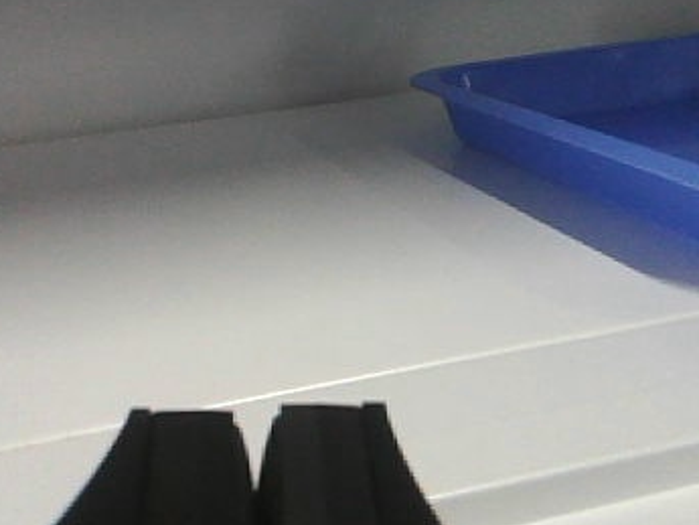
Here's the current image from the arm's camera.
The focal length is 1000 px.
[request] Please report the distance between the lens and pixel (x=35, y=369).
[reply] Approx. 27.1 cm
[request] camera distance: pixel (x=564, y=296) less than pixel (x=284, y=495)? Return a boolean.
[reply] False
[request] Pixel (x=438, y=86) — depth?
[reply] Approx. 45.8 cm
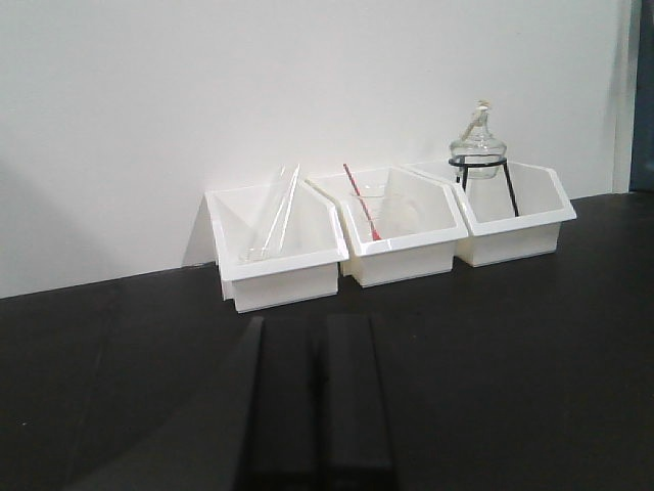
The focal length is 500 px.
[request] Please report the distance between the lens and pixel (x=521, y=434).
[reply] Approx. 37.5 cm
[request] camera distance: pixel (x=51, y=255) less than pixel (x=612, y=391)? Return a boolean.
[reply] False
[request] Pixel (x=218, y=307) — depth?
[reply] Approx. 63.2 cm
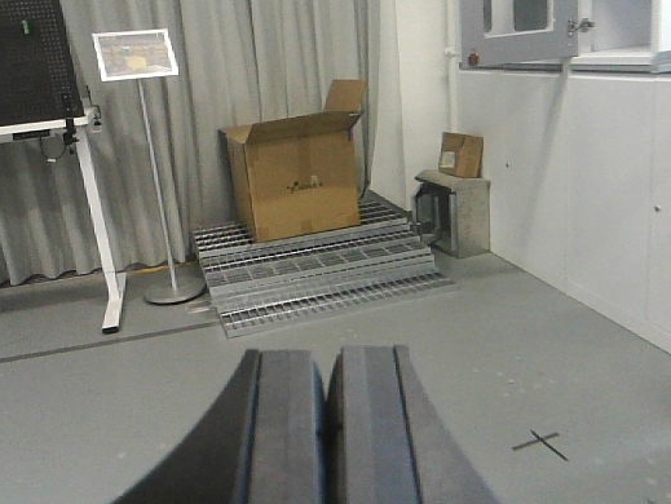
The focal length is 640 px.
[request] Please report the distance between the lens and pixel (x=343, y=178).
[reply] Approx. 280.3 cm
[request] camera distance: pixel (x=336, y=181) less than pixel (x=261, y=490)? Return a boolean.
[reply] False
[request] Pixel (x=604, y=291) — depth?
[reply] Approx. 230.1 cm
